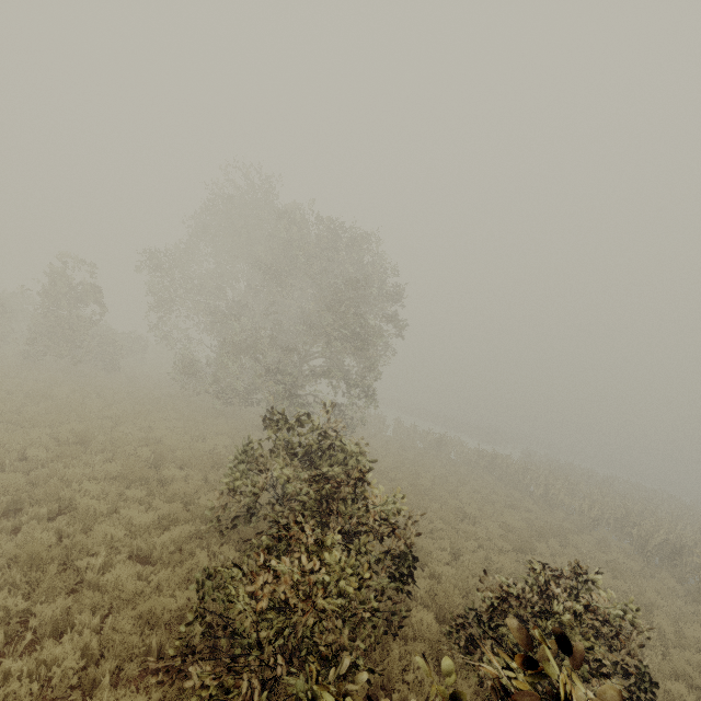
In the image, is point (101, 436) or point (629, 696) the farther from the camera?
point (101, 436)

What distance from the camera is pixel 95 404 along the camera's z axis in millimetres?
14805

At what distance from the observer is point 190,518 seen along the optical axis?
27.6 ft

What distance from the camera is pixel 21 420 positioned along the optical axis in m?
10.9

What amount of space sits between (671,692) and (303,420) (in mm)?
8970

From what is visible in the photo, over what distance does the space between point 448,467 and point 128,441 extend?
18.7 metres

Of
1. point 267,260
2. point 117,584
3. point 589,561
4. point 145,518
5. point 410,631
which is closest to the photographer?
point 117,584

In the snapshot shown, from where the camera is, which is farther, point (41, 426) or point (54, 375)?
point (54, 375)

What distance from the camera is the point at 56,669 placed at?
4.24 meters

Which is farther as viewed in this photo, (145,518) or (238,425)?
(238,425)

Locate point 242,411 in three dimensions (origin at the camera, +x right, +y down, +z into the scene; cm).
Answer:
(-692, 390, 2247)

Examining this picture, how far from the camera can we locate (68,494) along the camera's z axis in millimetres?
7848

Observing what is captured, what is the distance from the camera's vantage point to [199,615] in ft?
14.9

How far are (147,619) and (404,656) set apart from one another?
167 inches

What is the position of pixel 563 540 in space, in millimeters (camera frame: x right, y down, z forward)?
(9032, 8057, 14859)

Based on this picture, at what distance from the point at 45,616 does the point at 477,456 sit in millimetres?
25489

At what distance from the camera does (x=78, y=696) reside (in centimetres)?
405

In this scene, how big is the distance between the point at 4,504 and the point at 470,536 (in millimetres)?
12299

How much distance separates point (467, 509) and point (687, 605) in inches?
284

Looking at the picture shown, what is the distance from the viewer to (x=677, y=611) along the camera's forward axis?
36.2ft

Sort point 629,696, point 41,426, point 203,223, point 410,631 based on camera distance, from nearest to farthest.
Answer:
1. point 629,696
2. point 410,631
3. point 41,426
4. point 203,223

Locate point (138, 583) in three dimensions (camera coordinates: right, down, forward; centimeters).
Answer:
(-361, 397, 598)
